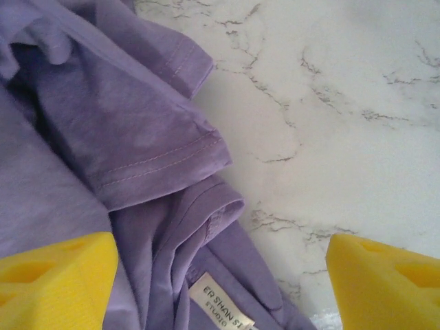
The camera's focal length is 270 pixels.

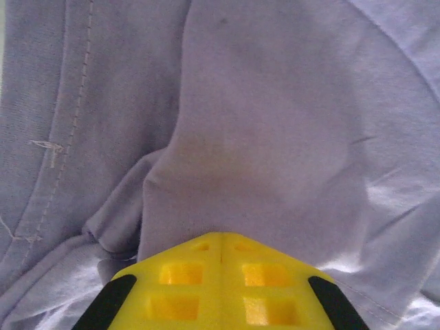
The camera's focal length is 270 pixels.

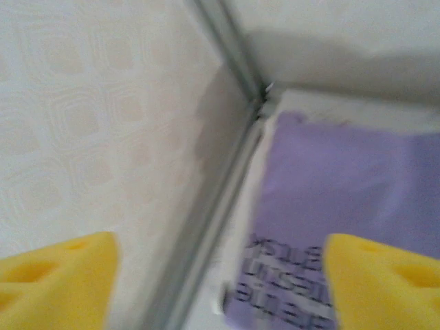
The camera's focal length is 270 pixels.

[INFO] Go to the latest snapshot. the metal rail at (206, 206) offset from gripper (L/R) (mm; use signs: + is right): -22
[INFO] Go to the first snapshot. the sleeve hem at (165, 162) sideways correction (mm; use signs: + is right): -29
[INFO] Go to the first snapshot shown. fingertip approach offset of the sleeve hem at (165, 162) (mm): 52
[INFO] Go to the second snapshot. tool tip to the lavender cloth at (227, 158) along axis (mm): 12
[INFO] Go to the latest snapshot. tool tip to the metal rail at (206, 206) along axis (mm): 236
